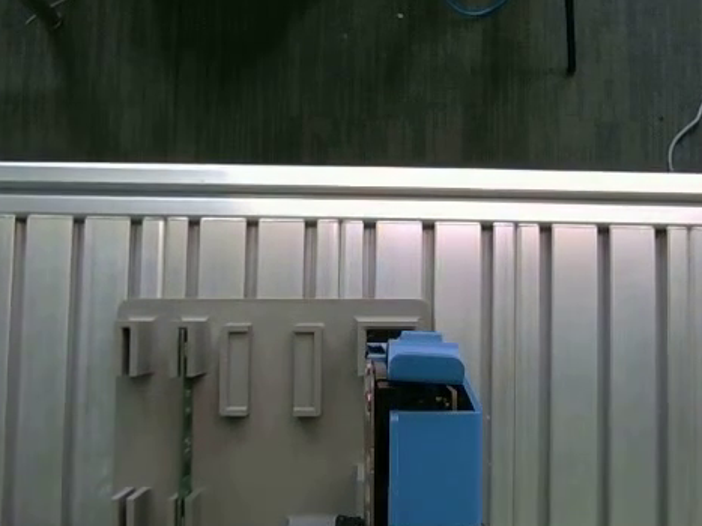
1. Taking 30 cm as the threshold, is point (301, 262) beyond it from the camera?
yes
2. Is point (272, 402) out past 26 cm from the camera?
yes
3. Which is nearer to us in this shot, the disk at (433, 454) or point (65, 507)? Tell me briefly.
The disk at (433, 454) is nearer.
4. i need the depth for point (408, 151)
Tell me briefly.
It's roughly 124.5 cm from the lens.
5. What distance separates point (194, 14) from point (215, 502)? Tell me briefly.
It comes to 116.1 cm.
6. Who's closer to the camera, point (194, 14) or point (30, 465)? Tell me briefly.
It's point (30, 465).
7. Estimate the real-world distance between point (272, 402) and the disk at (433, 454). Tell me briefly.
About 28.1 cm, straight-line.
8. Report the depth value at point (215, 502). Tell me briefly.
Roughly 38.2 cm from the viewpoint.
